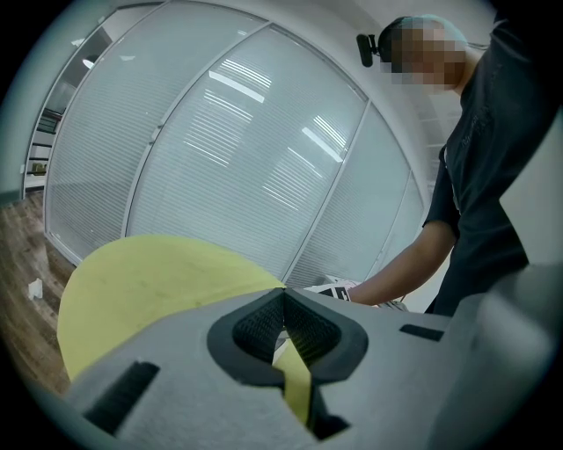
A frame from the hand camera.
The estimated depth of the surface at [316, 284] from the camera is 1.061 metres.
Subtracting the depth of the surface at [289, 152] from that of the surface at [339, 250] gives 0.324 metres.
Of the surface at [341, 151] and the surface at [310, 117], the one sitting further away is the surface at [341, 151].
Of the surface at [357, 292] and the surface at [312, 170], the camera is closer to the surface at [357, 292].
